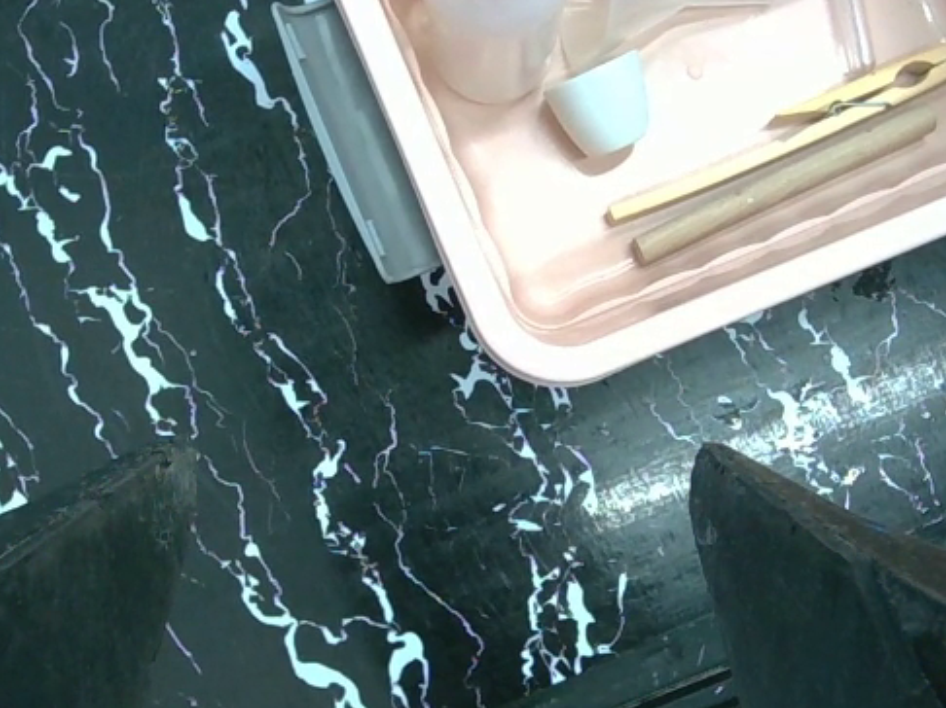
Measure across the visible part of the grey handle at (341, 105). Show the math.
True size ≈ 10.2 cm
Edges: (298, 4), (413, 276)
Size in pixels = √((413 − 298)² + (276 − 4)²) = 295 px
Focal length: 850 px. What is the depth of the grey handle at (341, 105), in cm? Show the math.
Depth = focal length × true size / size in pixels = 850 × 10.2 / 295 = 29.4 cm
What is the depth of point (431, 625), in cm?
41.6
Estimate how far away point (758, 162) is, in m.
0.399
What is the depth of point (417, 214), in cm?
28.8
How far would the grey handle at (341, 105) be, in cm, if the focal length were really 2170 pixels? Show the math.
Depth = focal length × true size / size in pixels = 2170 × 10.2 / 295 = 75.0 cm
